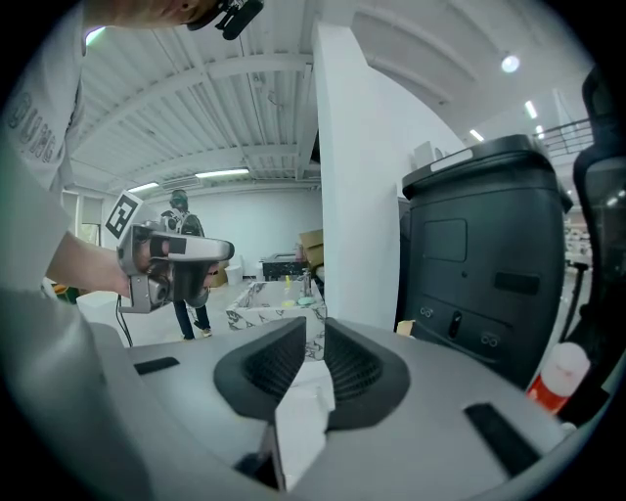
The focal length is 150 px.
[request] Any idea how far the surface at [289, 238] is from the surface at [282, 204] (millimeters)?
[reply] 936 mm
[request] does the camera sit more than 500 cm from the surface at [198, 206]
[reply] no
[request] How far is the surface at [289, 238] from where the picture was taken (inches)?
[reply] 157.3 in
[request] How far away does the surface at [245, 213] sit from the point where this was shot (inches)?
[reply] 148.8 in
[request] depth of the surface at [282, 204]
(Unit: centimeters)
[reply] 392.1 cm
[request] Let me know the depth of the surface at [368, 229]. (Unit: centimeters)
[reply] 46.5 cm
